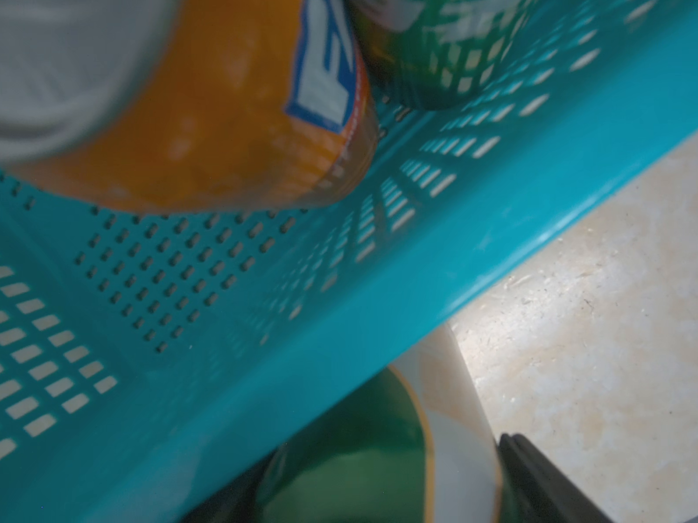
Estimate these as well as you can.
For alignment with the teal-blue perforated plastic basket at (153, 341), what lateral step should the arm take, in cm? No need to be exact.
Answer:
13 cm left, roughly.
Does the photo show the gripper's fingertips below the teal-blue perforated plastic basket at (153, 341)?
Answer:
Yes.
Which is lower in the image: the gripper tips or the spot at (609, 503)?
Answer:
In the image, the spot at (609, 503) appears lower than the gripper tips.
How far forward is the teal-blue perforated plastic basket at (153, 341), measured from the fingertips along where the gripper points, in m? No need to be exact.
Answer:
0.07 m from the fingertips.
